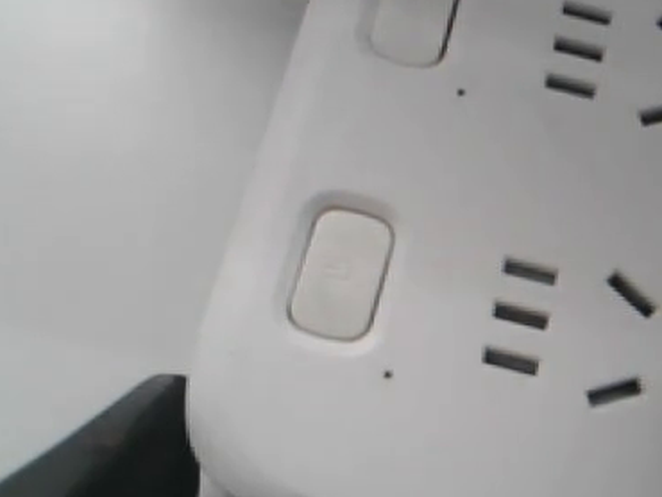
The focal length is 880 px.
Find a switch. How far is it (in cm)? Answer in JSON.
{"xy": [351, 244], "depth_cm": 11.2}
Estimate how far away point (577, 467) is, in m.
0.10
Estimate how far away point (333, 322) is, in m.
0.11
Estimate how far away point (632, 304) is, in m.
0.11
